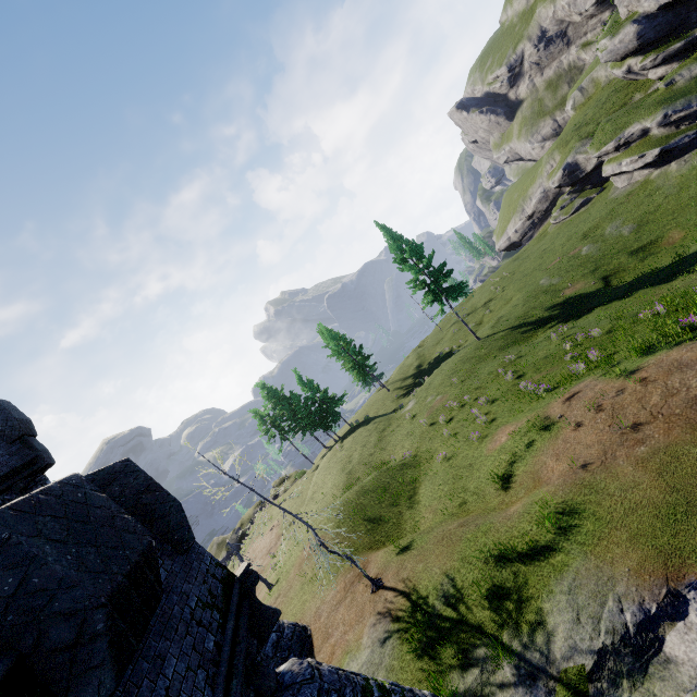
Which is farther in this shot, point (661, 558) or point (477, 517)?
point (477, 517)

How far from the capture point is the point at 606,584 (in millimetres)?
8359

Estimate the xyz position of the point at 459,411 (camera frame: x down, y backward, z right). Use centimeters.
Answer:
(439, -2444, 775)

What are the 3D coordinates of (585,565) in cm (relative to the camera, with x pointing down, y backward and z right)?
(561, -899, 611)

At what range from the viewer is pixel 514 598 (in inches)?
377

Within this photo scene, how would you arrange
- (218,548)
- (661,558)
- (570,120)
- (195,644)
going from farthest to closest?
(218,548)
(570,120)
(661,558)
(195,644)

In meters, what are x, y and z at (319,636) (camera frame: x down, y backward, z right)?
(11.51, -13.92, -1.15)

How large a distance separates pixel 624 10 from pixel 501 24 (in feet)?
151

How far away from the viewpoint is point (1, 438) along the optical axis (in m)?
12.7

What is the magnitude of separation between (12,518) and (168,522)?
3.25 meters

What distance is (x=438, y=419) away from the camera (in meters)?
25.8

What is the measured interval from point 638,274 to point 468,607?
26707mm

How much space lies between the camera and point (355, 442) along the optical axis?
1389 inches

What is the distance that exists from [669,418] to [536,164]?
6135 cm

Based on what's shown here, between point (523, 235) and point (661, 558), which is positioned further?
point (523, 235)

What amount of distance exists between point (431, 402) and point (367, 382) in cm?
3738

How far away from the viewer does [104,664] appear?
3.07m

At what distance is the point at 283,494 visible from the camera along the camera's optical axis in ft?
160

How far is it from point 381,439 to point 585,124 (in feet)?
153

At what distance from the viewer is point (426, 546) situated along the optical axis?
13812 mm

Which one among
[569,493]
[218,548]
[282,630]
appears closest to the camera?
[569,493]

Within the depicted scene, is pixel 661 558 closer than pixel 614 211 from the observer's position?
Yes

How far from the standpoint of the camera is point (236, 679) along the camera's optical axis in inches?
188
